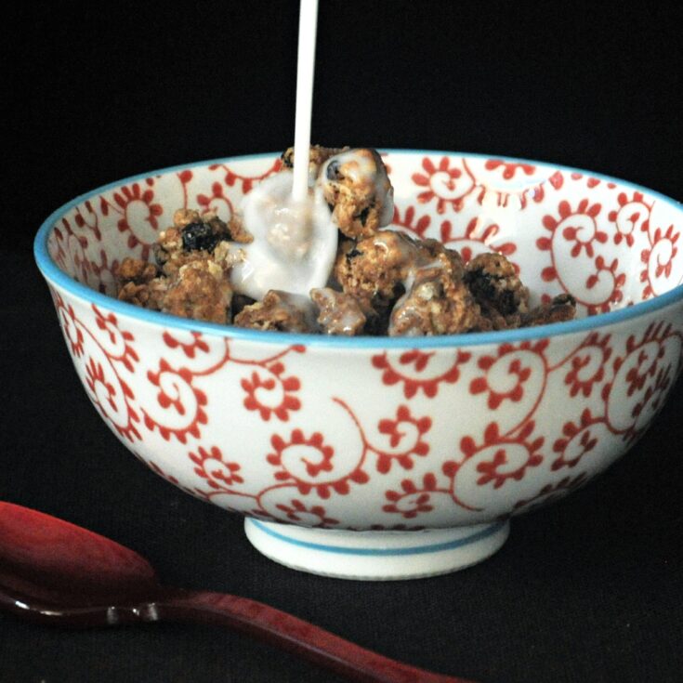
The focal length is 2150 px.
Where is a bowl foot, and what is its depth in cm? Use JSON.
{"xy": [376, 549], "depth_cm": 48.8}
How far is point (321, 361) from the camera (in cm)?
44.0
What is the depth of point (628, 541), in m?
0.509
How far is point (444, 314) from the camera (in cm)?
47.8
